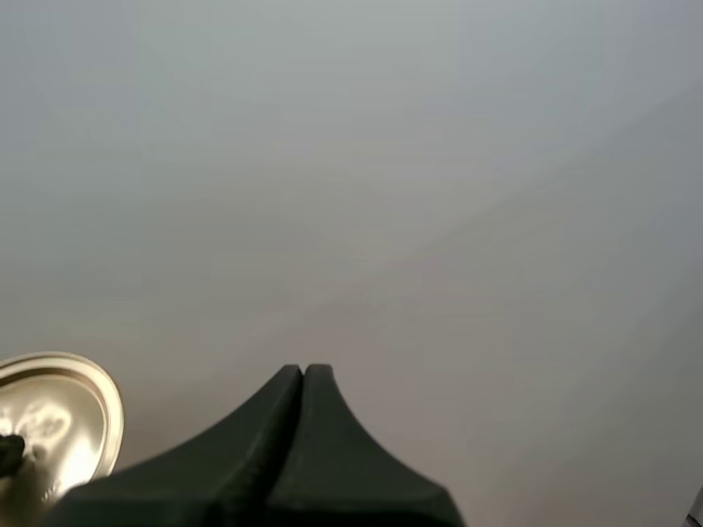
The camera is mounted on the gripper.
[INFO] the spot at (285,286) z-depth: 39.7 cm
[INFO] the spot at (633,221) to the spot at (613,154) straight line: 6.3 cm
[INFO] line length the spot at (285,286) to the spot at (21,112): 25.5 cm
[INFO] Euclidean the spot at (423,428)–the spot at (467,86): 34.1 cm
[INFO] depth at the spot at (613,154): 34.1 cm
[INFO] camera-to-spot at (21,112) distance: 33.9 cm
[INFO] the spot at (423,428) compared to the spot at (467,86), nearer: the spot at (467,86)
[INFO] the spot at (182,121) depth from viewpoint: 33.9 cm
